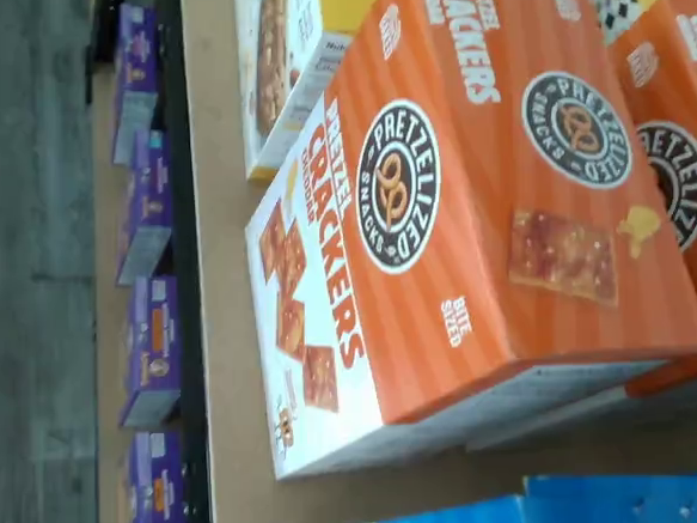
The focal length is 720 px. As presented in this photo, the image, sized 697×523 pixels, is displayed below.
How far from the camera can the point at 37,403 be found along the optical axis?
1.007 metres

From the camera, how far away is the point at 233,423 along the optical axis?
14.27 inches

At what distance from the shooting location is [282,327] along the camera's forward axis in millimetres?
341

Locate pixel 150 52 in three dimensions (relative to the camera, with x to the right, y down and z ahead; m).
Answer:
(-0.267, -0.281, 0.982)

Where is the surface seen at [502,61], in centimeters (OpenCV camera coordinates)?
(4.7, -6.1, 22.2)

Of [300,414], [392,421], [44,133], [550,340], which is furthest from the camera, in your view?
[44,133]

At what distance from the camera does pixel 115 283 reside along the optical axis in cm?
104.4

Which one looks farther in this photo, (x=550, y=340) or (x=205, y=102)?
(x=205, y=102)

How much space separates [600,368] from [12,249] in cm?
104.9

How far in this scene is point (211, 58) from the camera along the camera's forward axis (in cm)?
45.2

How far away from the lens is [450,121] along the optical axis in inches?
8.26

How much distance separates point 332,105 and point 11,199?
3.194ft

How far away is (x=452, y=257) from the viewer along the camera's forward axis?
0.676ft

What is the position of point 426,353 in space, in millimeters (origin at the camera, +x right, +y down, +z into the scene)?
(24, 28, 220)

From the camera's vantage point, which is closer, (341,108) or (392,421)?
(392,421)

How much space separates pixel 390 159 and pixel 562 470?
10.15 inches

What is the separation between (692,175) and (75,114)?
1136mm

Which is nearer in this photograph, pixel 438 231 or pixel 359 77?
pixel 438 231

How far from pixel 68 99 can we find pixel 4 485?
2.057 ft

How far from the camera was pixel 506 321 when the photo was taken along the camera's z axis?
187 mm

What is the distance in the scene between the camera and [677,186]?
27.1 centimetres

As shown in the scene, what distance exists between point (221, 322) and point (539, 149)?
0.220m

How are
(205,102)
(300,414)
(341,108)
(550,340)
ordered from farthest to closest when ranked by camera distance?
(205,102) → (300,414) → (341,108) → (550,340)
